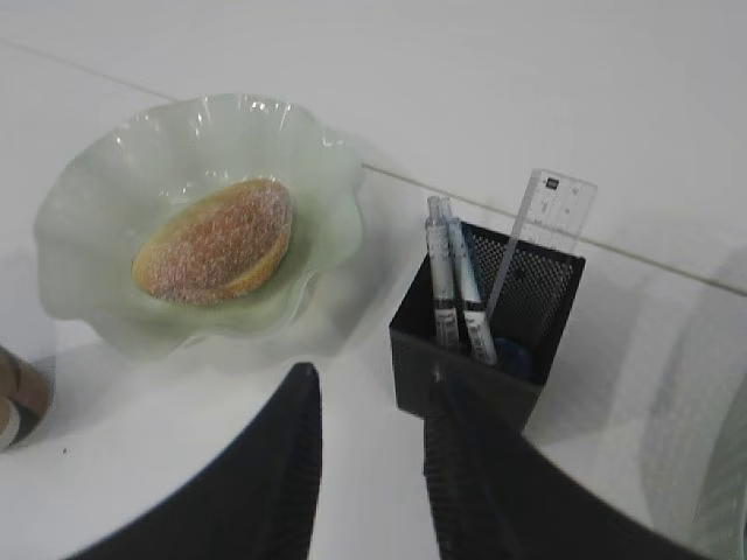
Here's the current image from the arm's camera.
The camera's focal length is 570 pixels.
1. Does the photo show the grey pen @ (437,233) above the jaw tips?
Yes.
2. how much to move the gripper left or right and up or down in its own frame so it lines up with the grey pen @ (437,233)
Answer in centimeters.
Right by 3.5 centimeters, down by 3.0 centimeters.
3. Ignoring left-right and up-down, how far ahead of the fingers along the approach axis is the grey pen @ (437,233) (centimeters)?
15.4 centimeters.
